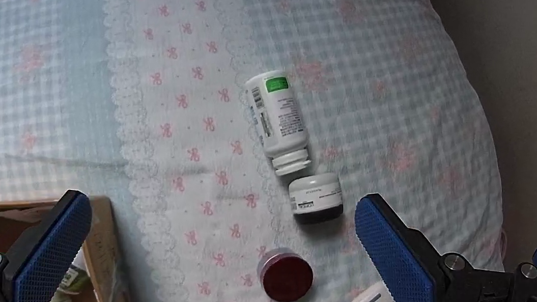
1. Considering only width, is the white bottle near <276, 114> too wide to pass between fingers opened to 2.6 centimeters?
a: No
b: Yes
b
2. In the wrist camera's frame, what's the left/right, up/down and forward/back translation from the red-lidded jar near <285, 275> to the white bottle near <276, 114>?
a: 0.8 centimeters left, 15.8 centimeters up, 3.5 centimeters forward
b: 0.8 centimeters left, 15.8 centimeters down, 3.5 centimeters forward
a
